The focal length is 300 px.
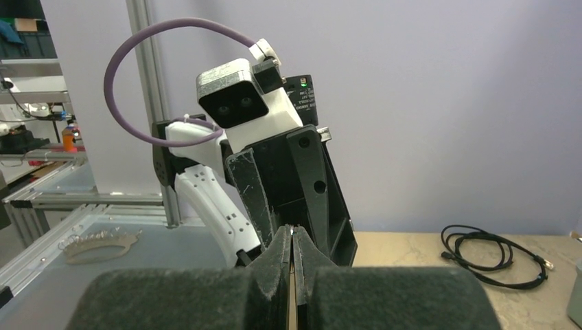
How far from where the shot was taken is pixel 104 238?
27.40 inches

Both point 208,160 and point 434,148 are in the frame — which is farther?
point 434,148

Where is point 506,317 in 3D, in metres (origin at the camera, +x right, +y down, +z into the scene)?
(0.375, 0.266, 0.526)

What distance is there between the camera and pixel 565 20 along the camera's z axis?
1.918ft

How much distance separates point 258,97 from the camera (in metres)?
0.211

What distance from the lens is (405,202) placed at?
2.445 feet

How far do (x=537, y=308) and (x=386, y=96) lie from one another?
0.495 meters

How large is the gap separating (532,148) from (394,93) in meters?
0.360

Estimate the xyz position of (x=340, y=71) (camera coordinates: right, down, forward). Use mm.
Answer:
(93, -205, 627)

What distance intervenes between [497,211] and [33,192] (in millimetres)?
1342

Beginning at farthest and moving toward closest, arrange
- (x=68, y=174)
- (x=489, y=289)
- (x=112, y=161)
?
(x=68, y=174)
(x=112, y=161)
(x=489, y=289)

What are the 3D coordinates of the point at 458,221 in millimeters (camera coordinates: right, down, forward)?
(418, 134, 763)

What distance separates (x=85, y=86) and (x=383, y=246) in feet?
2.686

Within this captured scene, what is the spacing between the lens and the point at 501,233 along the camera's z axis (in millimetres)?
775

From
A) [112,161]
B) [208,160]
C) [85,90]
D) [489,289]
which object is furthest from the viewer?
[112,161]

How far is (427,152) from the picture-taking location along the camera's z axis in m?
0.695

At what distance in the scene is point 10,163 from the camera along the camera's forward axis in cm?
119.6

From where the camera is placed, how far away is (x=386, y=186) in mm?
729

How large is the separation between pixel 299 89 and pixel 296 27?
0.377 metres

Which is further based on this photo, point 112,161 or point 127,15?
point 112,161

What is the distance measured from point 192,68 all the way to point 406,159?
0.529 meters

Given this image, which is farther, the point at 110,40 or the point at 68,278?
the point at 110,40

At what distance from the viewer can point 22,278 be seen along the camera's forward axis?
0.593 m
